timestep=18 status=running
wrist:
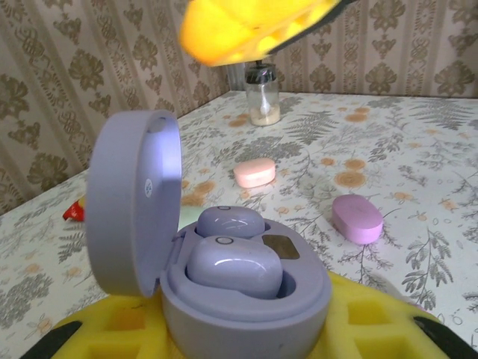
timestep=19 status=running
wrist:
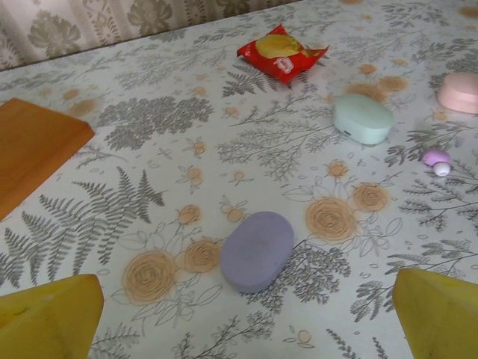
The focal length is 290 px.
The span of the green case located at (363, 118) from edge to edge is 58 mm.
